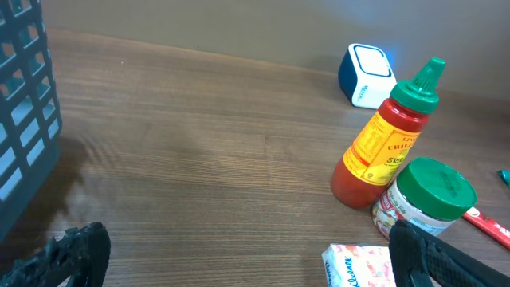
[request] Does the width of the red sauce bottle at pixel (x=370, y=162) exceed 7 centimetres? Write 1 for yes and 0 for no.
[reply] 0
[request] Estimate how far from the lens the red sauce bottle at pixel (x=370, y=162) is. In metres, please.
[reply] Its depth is about 0.274 metres.
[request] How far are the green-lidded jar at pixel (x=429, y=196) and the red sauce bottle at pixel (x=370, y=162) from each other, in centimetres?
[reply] The distance is about 6.0 centimetres.
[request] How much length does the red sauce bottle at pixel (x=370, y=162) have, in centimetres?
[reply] My estimate is 18.1 centimetres.
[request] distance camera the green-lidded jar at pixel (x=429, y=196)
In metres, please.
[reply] The camera is 0.242 metres from the green-lidded jar at pixel (x=429, y=196).
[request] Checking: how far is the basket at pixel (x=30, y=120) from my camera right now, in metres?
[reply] About 0.215 metres.
